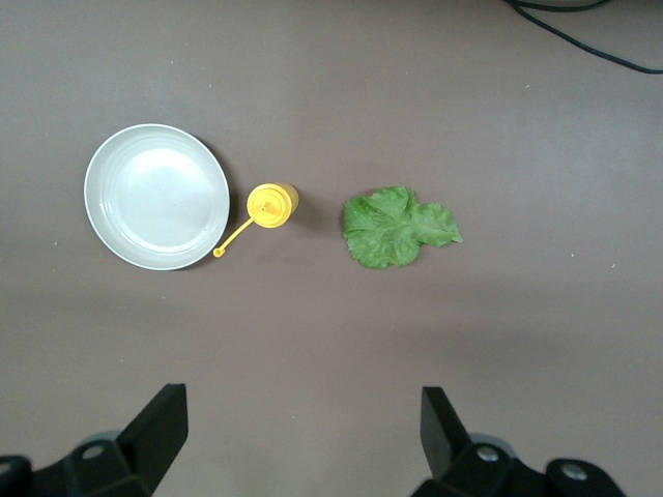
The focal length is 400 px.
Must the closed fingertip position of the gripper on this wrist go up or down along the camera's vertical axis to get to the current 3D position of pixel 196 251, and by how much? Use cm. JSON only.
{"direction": "up", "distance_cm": 5.9}

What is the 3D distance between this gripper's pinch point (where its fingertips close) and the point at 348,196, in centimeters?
42.7

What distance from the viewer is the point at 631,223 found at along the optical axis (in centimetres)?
57.4

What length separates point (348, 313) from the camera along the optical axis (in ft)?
1.962

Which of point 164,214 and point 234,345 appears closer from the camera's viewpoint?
point 164,214

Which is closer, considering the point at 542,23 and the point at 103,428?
the point at 542,23

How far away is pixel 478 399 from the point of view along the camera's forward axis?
0.621 metres

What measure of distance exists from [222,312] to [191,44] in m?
0.376

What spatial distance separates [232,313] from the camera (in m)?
0.599

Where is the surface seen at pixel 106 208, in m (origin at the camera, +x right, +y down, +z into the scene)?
(-0.319, -0.058, 0.558)

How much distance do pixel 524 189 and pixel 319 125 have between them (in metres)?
0.303

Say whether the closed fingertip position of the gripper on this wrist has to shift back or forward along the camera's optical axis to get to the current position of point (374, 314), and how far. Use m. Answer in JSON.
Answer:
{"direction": "forward", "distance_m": 0.434}

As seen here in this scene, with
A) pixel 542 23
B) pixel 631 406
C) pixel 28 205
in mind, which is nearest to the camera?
pixel 542 23

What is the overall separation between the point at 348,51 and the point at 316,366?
0.453 meters

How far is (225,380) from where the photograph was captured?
2.025 ft

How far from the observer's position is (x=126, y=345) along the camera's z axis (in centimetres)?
60.8

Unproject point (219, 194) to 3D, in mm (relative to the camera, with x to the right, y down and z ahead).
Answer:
(-159, -78, 555)

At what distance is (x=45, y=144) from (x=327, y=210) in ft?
1.335

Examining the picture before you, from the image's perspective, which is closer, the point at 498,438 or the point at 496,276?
the point at 496,276

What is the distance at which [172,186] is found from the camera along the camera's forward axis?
0.560 metres

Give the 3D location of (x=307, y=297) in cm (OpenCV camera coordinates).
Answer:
(-4.0, 7.0, 59.4)

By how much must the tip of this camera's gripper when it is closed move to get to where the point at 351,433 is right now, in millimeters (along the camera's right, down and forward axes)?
(39, 230, 468)

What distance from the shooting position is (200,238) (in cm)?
56.9

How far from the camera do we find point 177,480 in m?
0.648

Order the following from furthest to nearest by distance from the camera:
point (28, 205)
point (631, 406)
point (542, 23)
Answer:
point (631, 406), point (28, 205), point (542, 23)

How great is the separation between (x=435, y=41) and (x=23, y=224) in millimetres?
635

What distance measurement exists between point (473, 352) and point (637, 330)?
249mm
